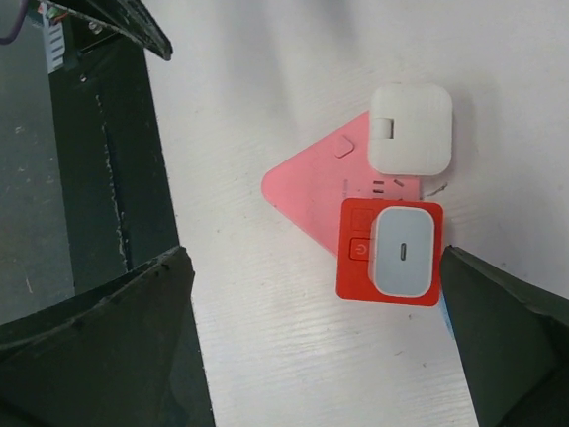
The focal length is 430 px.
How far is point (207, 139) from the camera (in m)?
0.397
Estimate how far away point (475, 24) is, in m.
0.335
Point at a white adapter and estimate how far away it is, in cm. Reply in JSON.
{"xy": [409, 146], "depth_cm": 29.1}
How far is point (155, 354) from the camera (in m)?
0.116
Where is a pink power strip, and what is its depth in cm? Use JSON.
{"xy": [328, 175], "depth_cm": 31.1}
